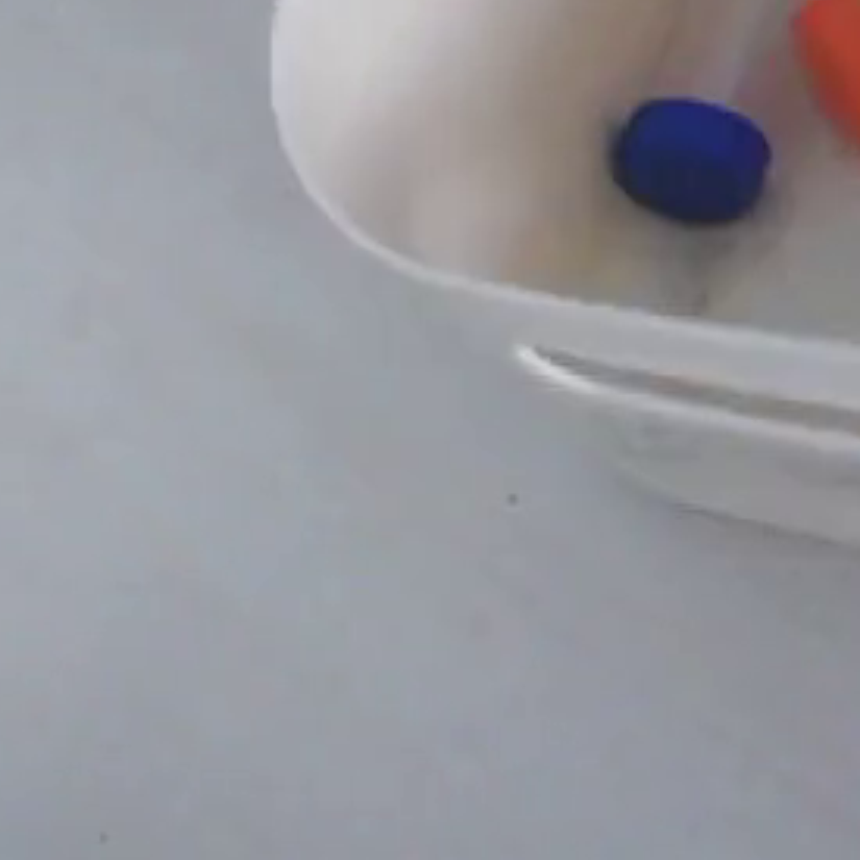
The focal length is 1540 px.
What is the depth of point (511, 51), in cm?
32.2
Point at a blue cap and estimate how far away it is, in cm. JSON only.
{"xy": [689, 157], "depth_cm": 34.4}
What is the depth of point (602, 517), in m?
0.37
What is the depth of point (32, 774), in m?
0.41
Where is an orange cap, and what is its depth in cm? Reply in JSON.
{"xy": [852, 57], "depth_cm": 34.8}
